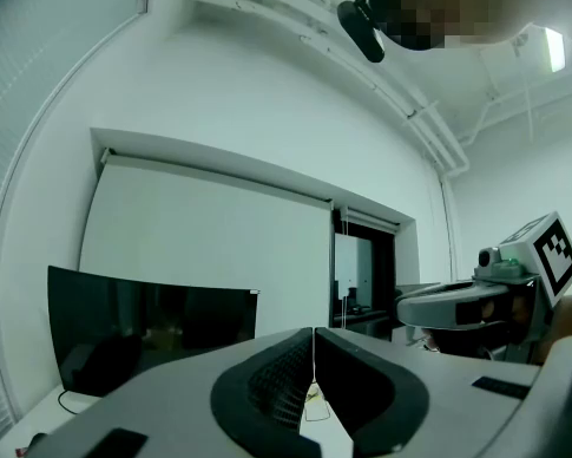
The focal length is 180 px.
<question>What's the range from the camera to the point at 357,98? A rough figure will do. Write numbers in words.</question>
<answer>One hundred fifty-seven centimetres.</answer>
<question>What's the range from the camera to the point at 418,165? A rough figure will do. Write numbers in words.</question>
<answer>One hundred eighty-six centimetres.</answer>
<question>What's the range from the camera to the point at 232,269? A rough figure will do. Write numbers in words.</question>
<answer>Eighty-six centimetres.</answer>
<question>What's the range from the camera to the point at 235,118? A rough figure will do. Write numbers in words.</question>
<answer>Ninety-one centimetres.</answer>
